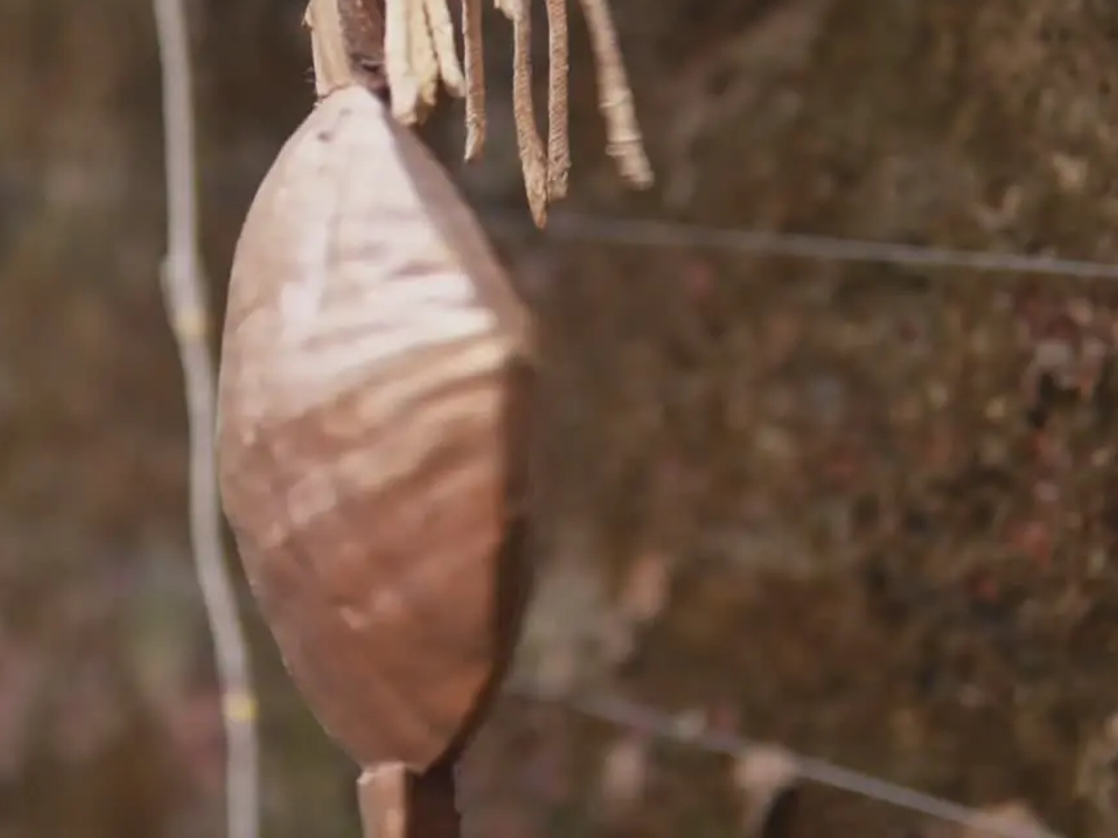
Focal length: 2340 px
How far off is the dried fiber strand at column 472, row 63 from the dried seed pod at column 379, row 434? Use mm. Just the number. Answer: 45
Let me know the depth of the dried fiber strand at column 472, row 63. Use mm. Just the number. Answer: 272
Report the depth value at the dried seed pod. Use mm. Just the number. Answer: 262
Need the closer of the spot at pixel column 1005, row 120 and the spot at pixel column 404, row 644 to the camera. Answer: spot at pixel column 404, row 644
